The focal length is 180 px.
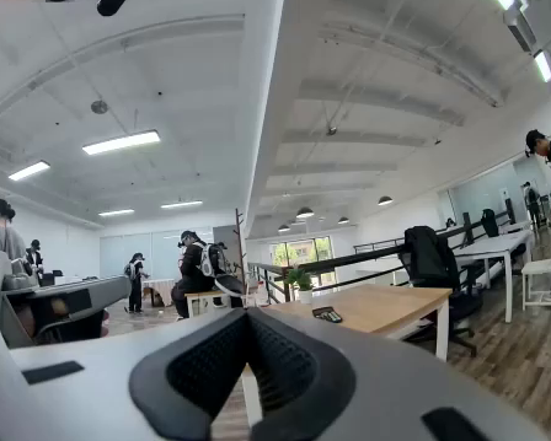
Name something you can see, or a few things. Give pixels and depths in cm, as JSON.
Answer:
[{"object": "calculator", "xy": [327, 315], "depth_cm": 96.8}]

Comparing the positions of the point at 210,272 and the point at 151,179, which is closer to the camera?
the point at 210,272

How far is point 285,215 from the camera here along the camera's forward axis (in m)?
7.570

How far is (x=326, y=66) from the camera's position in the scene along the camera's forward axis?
7.926ft

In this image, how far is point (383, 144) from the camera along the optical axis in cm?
510.8

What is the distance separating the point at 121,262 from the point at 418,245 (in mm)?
7521

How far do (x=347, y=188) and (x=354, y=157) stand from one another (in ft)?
5.489

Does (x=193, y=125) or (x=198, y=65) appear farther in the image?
(x=193, y=125)

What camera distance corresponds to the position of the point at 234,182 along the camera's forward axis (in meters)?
6.055

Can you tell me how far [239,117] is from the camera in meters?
3.291

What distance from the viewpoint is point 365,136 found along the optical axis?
4.695 meters

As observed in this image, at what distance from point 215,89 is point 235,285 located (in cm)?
298.5

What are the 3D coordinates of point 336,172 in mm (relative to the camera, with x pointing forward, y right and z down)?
(6304, 2118, -1636)

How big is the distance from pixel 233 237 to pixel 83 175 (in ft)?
16.834

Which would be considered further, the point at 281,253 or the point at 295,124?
the point at 281,253

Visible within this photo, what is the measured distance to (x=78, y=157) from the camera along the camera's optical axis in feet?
9.120

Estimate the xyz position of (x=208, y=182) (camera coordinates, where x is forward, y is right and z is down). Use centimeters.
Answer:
(567.3, -214.1, -124.2)

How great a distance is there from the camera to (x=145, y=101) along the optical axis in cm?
228.8
